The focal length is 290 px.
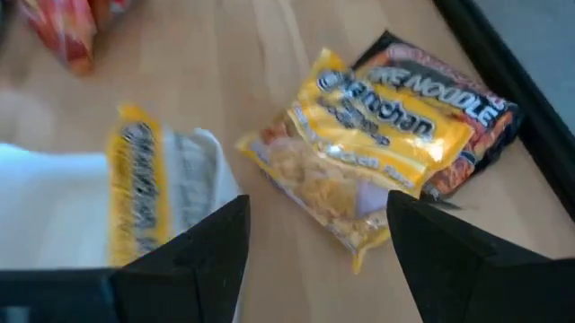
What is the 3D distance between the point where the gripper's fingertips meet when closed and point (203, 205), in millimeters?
80

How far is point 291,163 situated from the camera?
218 mm

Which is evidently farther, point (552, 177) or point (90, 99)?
point (90, 99)

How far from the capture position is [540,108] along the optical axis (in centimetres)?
22.1

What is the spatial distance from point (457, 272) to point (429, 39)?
0.936ft

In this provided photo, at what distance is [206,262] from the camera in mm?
64

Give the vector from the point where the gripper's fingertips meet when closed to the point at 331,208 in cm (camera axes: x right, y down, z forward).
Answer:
(2.0, 1.3, 8.9)

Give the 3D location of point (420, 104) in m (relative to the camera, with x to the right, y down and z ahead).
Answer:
(0.089, -0.038, 0.193)

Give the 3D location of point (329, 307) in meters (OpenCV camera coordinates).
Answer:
(0.029, 0.101, 0.201)

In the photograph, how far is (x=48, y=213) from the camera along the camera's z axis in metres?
0.266

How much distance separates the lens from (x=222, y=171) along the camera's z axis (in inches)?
6.74

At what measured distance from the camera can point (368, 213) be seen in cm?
19.0

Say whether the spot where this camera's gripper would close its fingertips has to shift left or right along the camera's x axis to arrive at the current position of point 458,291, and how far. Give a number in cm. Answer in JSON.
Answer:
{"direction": "right", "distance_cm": 2.9}

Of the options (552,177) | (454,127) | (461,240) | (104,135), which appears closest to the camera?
(461,240)

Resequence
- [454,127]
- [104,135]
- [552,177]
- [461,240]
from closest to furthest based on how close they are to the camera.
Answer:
[461,240] → [454,127] → [552,177] → [104,135]

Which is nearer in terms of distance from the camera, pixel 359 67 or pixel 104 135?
pixel 359 67

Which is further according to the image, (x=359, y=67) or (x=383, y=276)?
(x=359, y=67)

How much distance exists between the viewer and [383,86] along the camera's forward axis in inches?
8.10

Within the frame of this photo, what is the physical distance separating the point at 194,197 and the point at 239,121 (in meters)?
0.133

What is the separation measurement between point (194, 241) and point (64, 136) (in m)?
0.320

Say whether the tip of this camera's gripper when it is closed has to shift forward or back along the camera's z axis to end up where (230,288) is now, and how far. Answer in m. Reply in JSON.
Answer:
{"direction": "back", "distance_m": 0.028}

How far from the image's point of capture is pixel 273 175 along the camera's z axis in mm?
226

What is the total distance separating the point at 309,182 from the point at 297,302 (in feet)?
0.280

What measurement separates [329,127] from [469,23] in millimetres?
186

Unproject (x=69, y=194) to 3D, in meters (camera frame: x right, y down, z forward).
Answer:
(-0.204, 0.030, 0.272)

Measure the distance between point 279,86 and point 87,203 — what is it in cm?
21.0

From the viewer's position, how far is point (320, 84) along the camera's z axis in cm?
22.1
